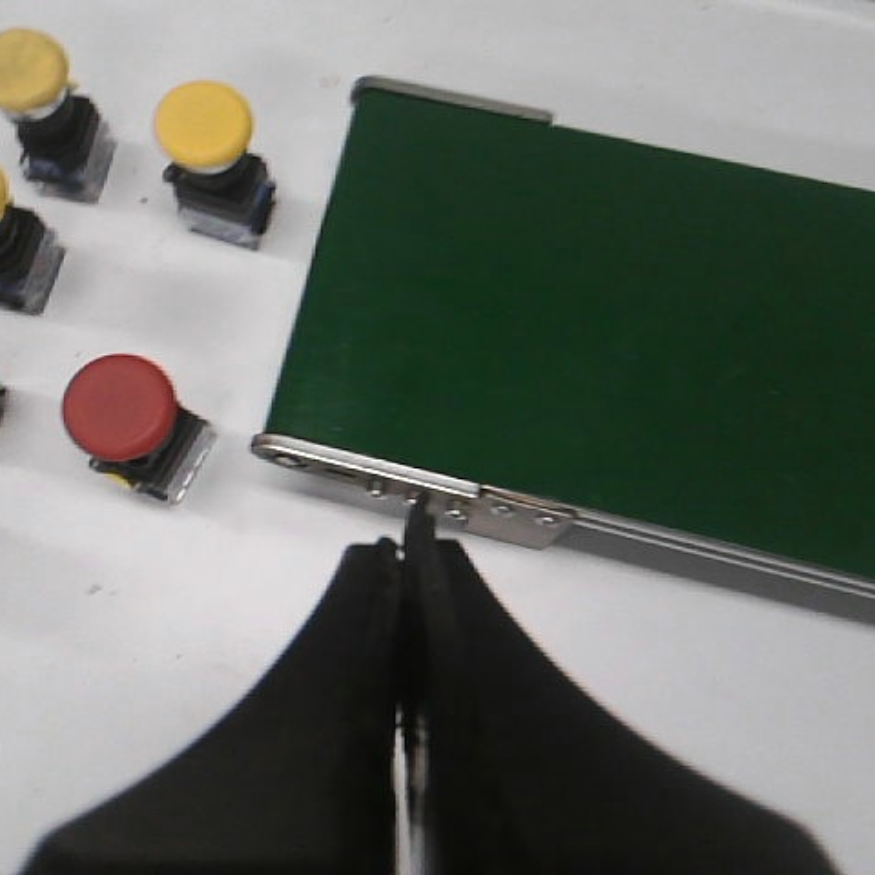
To pick up the red-capped button at (123, 400), how wide is it across (cm)? Round it.
Approximately 4 centimeters.

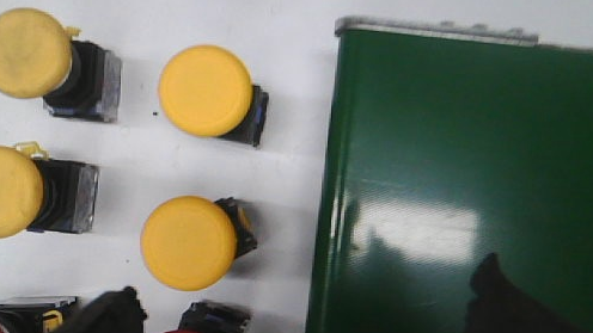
To pick up the yellow button at (189, 234), how wide is it across (cm)? Round it.
Approximately 4 centimeters.

